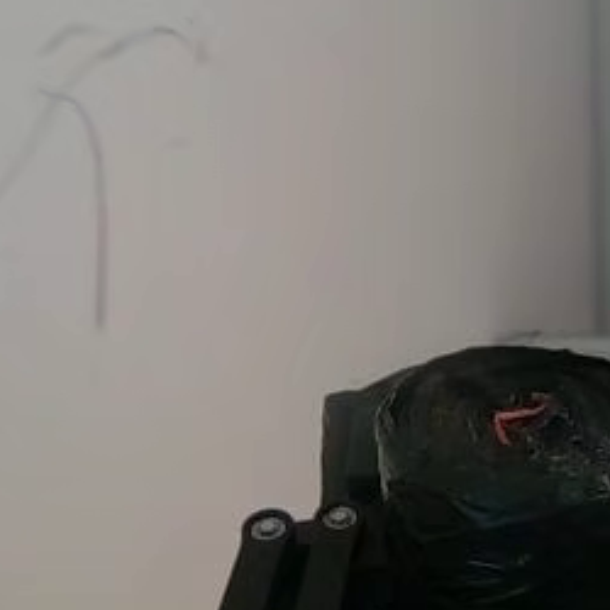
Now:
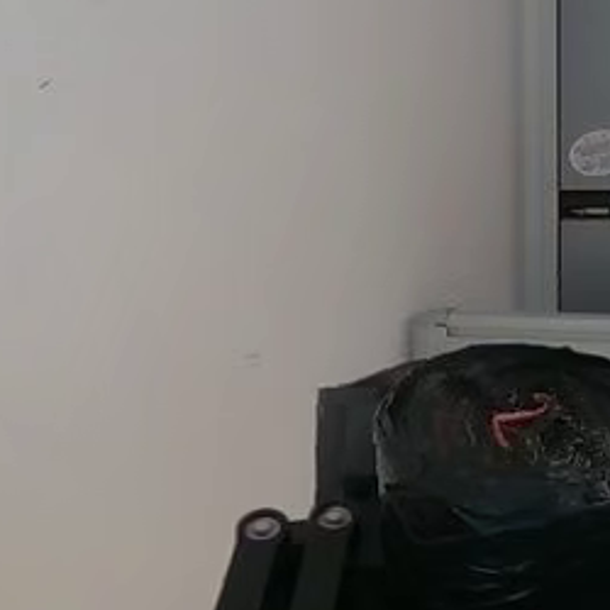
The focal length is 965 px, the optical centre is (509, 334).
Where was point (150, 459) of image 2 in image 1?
[267, 479]
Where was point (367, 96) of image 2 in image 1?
[456, 134]
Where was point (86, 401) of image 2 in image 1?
[213, 427]
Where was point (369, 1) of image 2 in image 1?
[457, 45]
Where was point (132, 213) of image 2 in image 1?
[251, 255]
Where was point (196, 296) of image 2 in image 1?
[306, 328]
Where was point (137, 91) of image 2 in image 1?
[255, 144]
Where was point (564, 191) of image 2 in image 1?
out of view
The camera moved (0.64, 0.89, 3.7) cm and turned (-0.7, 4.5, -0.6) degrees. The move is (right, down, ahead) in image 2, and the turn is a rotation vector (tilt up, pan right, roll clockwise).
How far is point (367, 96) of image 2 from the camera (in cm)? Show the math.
In image 1: (456, 134)
Lens distortion: small
Corrected for the turn = (456, 134) rotated by (0.7, -4.5, 0.6) degrees = (381, 119)
Parallax in y = 119 - 96 = 23 px
Pixels from centre = 119 - 334 = -215 px
Depth = (focal length × move down - pixels from centre × move ahead) / parallax = (965 × 0.89 - (-215) × 3.7) / 23 = (858.85 - (-795.5)) / 23 = 1654.35 / 23 = 71.9 cm
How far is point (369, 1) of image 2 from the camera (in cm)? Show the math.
In image 1: (457, 45)
Lens distortion: small
Corrected for the turn = (457, 45) rotated by (0.7, -4.5, 0.6) degrees = (383, 29)
Parallax in y = 29 - 1 = 28 px
Pixels from centre = 29 - 334 = -305 px
Depth = (focal length × move down - pixels from centre × move ahead) / parallax = (965 × 0.89 - (-305) × 3.7) / 28 = (858.85 - (-1128.5)) / 28 = 1987.35 / 28 = 71.0 cm
